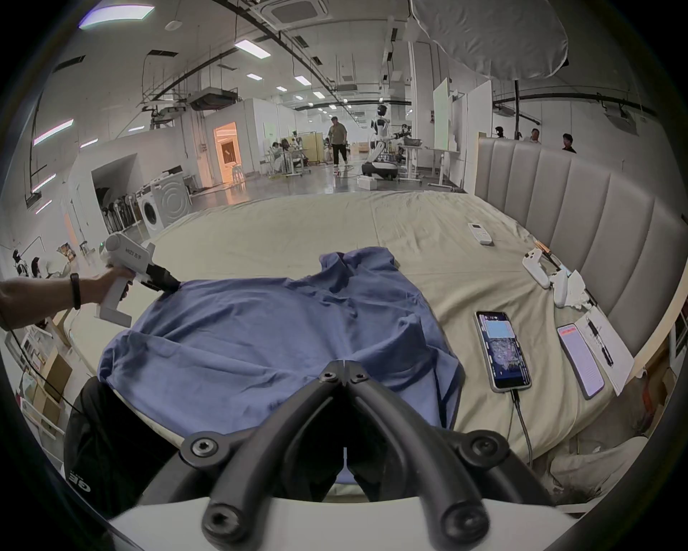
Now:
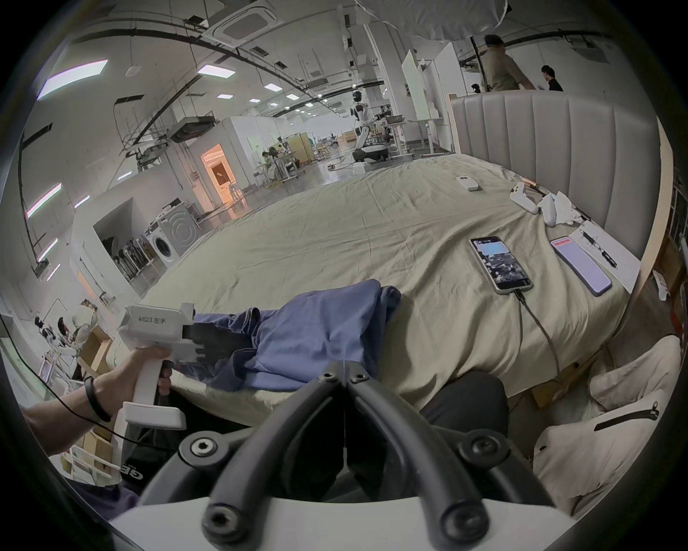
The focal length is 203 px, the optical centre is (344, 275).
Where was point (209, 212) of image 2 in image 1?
[207, 187]
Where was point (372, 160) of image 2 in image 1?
[379, 176]
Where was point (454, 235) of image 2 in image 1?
[459, 301]
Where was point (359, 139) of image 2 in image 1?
[371, 153]
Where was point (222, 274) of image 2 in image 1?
[189, 272]
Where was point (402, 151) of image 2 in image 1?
[411, 175]
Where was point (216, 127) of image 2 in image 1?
[237, 105]
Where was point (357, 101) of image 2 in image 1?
[380, 115]
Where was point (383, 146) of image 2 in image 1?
[393, 166]
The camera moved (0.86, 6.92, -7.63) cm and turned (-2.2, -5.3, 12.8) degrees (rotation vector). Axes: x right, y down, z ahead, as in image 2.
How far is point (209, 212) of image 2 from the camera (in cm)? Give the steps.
In image 1: (207, 187)
Lens distortion: too large to triangulate
Depth ≈ 621.2 cm
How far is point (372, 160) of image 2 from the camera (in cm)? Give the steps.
In image 1: (379, 176)
Lens distortion: too large to triangulate
Depth ≈ 352.4 cm
